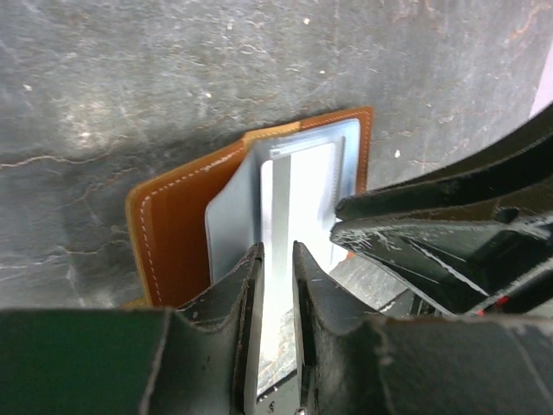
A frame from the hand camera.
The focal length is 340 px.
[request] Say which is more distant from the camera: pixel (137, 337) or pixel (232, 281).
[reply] pixel (232, 281)
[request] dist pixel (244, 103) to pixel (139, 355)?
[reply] 0.128 m
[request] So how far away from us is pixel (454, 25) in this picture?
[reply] 0.267 m
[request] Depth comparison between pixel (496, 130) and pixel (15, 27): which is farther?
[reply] pixel (496, 130)
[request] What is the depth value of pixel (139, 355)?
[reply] 0.031 m
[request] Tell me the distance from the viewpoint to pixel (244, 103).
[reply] 0.145 m
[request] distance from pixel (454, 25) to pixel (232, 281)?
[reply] 0.281 m
